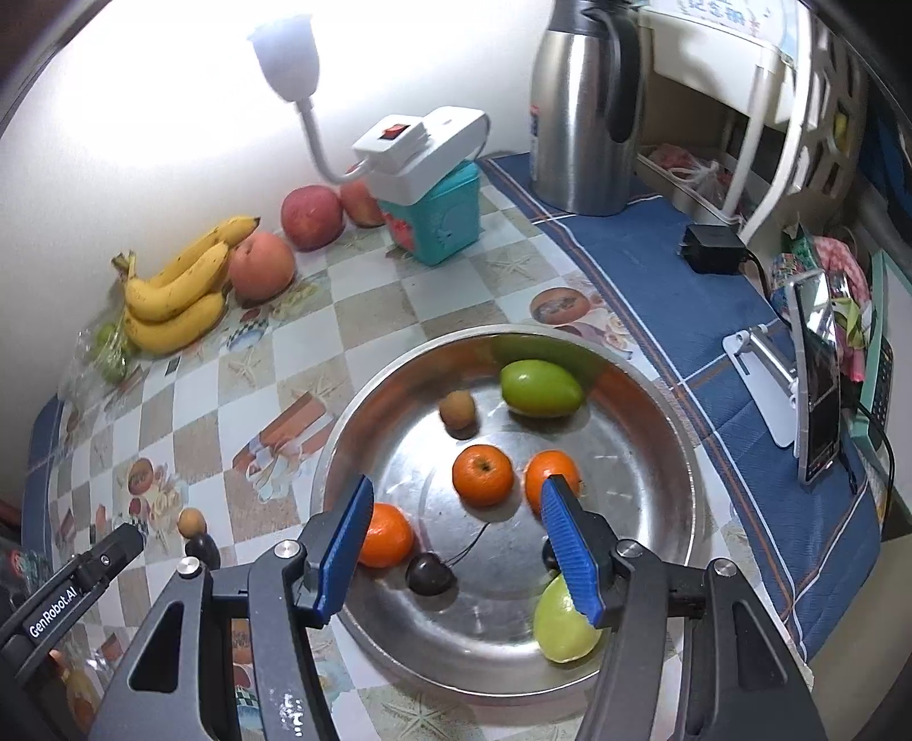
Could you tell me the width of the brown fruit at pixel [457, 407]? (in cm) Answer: 2.4
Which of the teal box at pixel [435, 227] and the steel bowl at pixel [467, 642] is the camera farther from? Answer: teal box
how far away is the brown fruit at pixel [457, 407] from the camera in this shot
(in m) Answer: 0.225
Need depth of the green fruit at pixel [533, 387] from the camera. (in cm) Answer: 21.4
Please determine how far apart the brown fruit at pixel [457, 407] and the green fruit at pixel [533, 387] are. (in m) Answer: 0.050
